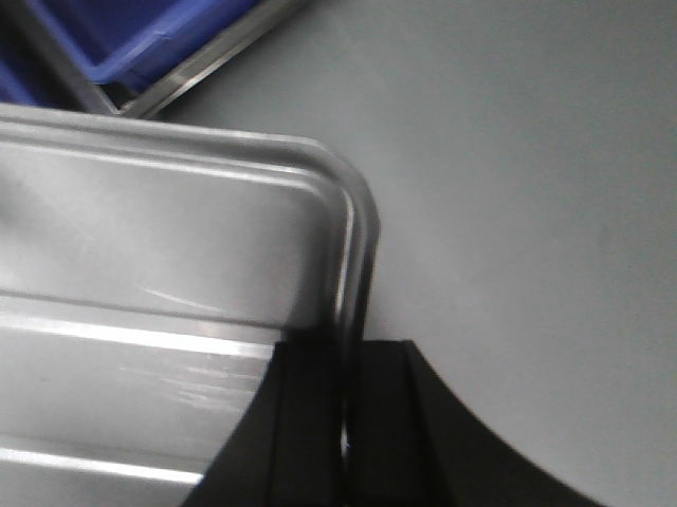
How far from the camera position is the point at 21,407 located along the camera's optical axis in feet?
0.52

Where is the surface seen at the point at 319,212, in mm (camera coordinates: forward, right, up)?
(111, -4, 5)

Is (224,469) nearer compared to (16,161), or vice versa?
(224,469)

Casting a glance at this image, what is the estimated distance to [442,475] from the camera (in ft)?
0.21

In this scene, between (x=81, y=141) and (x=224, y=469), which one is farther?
(x=81, y=141)

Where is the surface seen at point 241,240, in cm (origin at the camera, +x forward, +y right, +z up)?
(11.7, -2.2, -0.1)

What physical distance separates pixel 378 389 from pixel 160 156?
63 mm

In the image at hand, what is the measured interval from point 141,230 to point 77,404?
0.237 ft

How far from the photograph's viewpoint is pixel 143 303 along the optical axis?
138 mm

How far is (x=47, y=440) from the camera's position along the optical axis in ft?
0.54

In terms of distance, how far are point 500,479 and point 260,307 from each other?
76 millimetres

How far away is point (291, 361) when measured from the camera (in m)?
0.10

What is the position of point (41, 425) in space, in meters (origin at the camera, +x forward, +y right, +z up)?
(0.162, -0.091, -0.058)

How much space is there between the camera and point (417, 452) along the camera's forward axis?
79 millimetres

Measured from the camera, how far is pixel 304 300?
0.400 ft

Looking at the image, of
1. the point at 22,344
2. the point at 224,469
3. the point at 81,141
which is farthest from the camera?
the point at 22,344

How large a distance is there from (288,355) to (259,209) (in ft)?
0.10

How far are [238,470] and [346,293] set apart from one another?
5.0 centimetres

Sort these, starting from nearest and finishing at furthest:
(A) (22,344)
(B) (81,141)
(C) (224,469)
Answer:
(C) (224,469) < (B) (81,141) < (A) (22,344)

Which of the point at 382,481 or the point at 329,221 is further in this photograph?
the point at 329,221

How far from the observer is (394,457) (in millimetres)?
79

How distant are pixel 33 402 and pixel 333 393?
0.11 metres

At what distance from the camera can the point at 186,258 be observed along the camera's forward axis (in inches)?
4.89
